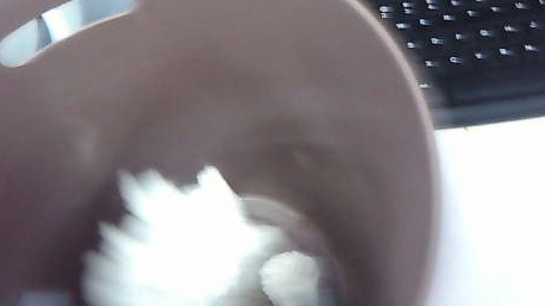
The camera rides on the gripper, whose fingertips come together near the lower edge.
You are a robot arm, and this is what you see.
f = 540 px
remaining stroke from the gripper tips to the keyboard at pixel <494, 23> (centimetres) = 35
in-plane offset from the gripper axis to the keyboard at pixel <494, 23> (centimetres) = 23 to the right; 10 down
